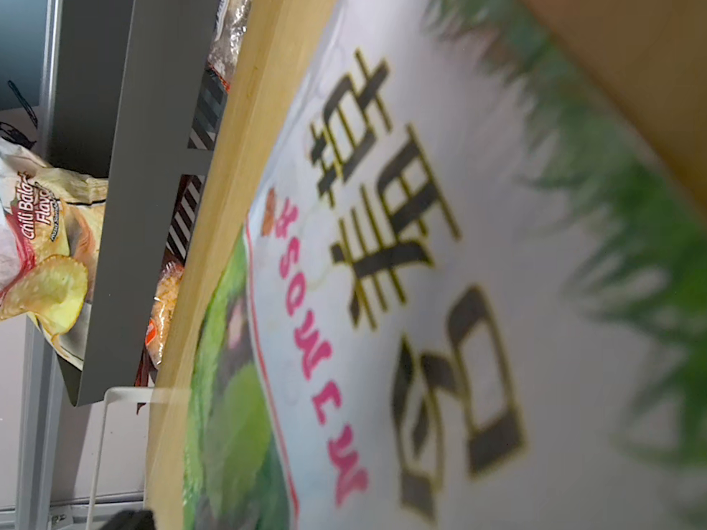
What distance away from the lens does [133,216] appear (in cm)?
26.9

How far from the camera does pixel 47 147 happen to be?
0.341 m

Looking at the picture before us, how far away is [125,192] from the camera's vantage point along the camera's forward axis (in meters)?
0.259

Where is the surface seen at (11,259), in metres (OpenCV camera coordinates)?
(-0.222, -0.003, 0.326)

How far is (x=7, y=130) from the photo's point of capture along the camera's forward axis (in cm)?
39.8

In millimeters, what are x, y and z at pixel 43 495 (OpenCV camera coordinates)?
(-361, 251, 586)

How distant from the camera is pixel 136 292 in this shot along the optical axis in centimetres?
30.4

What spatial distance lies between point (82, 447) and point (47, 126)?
0.444 meters

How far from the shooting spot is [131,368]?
346 millimetres

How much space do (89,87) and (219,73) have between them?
0.145 m

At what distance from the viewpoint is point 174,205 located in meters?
0.287

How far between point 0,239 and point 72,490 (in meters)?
0.478

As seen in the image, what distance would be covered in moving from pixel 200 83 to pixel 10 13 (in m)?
0.219

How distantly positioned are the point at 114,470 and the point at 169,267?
494 mm

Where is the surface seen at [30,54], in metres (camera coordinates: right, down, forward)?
(-0.242, -0.148, 0.373)

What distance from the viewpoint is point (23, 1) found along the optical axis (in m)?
0.353

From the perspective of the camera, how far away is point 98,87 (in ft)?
1.094
